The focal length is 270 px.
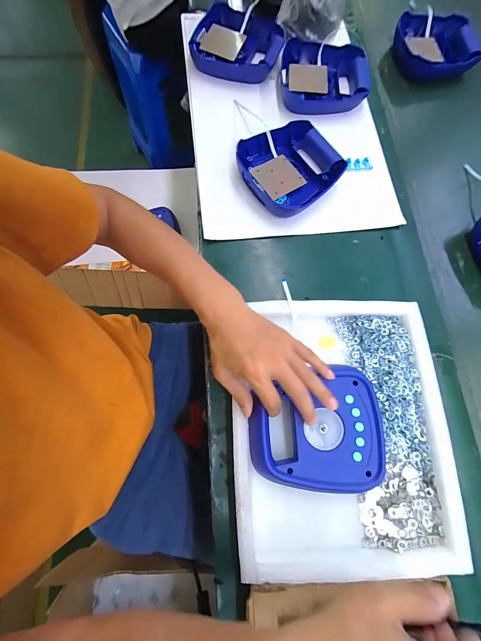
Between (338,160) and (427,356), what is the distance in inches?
14.73

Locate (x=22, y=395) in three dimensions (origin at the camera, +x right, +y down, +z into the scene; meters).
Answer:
(-0.224, 0.077, 0.274)

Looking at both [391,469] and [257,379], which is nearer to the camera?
[257,379]

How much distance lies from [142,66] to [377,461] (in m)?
1.282

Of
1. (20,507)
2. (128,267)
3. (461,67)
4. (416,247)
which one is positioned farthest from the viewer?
(128,267)

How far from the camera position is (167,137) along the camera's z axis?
1.186m

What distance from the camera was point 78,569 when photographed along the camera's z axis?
0.583 metres

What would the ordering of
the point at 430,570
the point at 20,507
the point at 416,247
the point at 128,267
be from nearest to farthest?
the point at 20,507
the point at 430,570
the point at 416,247
the point at 128,267

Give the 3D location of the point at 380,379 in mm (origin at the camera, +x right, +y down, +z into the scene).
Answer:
(208, 88, 396)

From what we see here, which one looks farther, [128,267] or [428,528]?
[128,267]

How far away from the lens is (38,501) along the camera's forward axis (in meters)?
0.315

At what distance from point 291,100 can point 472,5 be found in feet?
2.429

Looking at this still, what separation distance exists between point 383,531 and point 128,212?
559 mm

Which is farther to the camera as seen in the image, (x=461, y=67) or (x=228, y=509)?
(x=461, y=67)

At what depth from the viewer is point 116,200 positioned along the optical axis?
37.9cm

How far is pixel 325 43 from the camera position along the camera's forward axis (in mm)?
575

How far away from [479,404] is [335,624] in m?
0.388

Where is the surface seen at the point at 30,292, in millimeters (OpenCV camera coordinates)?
(-217, -29, 275)

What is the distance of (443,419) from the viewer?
0.385 m

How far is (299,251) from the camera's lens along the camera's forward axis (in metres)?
0.476

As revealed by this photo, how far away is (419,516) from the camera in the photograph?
13.95 inches

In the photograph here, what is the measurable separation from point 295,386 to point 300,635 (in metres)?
0.218

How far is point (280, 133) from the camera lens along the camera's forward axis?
512mm
